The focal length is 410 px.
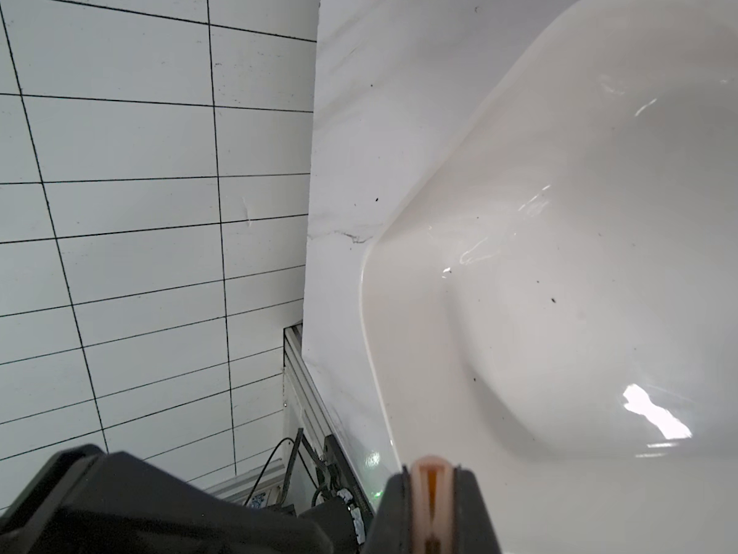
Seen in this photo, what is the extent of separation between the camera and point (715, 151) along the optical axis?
0.132 metres

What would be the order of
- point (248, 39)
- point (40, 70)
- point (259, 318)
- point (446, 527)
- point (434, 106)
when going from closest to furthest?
point (446, 527), point (434, 106), point (40, 70), point (248, 39), point (259, 318)

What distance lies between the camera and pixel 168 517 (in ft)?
0.463

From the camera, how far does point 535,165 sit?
0.204m

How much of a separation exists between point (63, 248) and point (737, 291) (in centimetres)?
62.4

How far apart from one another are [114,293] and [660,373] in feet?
1.991

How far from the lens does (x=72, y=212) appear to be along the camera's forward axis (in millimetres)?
518

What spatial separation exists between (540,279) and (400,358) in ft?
0.344

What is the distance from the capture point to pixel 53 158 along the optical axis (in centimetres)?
48.8

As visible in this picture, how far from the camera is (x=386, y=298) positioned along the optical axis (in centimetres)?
27.7

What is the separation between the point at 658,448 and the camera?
17.0 cm

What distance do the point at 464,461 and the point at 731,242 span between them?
191 millimetres

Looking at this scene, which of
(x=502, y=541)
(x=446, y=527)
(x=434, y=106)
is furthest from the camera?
(x=434, y=106)

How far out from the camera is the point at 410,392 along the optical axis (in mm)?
271

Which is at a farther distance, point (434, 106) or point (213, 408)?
point (213, 408)

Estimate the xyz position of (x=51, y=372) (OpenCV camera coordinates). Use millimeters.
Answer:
(-392, 111, 596)

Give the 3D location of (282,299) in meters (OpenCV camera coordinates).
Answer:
(-0.131, 0.032, 0.693)

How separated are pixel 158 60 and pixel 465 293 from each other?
0.425 metres

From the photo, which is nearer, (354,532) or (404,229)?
(404,229)

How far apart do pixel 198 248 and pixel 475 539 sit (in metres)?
0.584

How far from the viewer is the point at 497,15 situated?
0.728 ft

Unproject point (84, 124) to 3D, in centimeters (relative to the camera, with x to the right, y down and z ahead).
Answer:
(-29.4, -15.2, 48.4)
